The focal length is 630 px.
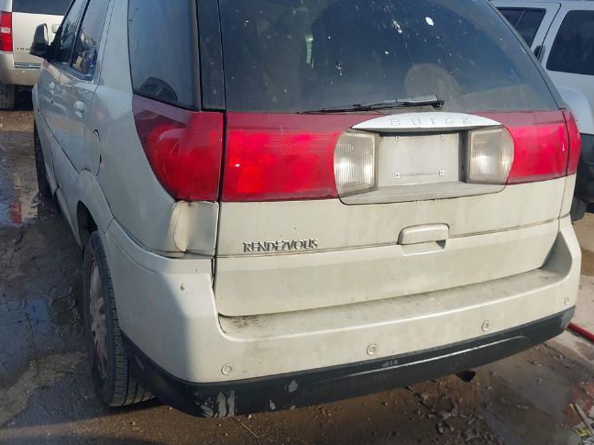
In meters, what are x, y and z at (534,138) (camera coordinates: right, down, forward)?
(0.94, -0.34, 2.50)

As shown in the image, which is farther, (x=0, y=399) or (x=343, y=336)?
(x=0, y=399)

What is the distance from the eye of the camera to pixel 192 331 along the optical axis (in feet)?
6.59

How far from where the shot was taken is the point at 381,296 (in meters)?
2.32

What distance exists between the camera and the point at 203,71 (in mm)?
2054

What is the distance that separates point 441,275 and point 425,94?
0.68 metres

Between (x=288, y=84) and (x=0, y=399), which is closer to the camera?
(x=288, y=84)

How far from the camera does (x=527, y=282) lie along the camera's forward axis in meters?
2.60

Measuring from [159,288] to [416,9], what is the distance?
1496mm

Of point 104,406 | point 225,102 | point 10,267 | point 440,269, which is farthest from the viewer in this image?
point 10,267

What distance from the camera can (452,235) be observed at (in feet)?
7.81

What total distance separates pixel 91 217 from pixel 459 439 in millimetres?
1924

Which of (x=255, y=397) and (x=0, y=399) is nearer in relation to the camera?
(x=255, y=397)

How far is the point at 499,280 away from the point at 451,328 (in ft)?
1.19

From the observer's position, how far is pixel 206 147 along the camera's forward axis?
1979mm

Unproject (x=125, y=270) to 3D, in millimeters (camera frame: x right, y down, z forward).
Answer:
(-613, 169, 2257)

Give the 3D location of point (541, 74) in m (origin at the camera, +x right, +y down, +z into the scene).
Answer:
(1.06, -0.64, 2.73)

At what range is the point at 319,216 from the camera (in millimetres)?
2118

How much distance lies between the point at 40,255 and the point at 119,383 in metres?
2.14

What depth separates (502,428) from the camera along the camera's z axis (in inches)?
113

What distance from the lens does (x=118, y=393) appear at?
2.61 meters

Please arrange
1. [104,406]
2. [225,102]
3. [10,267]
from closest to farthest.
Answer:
[225,102]
[104,406]
[10,267]

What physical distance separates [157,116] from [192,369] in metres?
0.85
